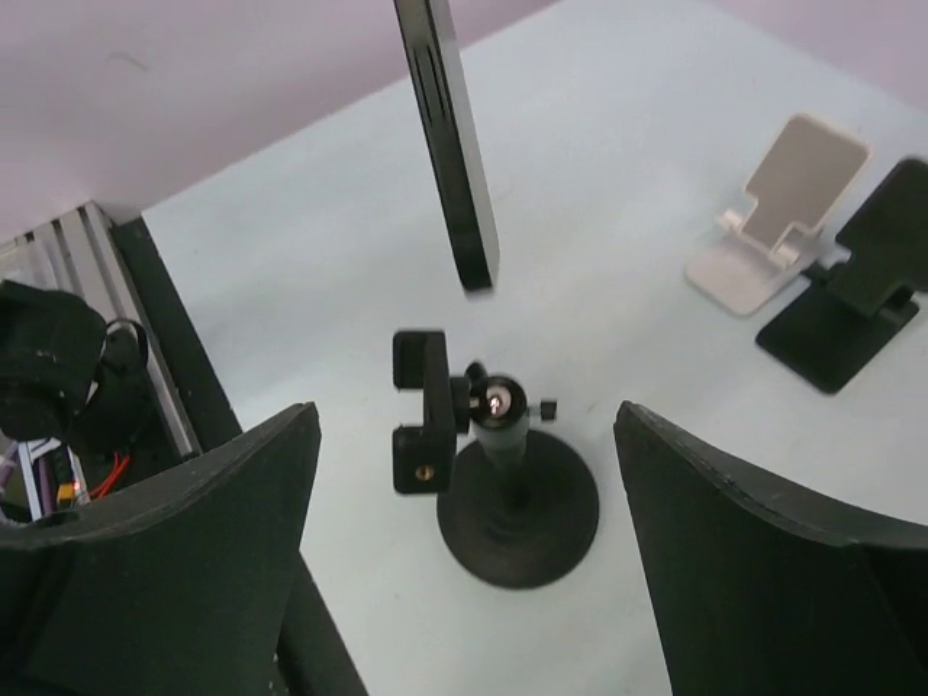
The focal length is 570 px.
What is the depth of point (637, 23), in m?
0.678
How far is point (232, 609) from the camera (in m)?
0.096
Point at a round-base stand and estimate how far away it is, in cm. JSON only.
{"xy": [519, 544], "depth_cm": 38.1}
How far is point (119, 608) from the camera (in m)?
0.066
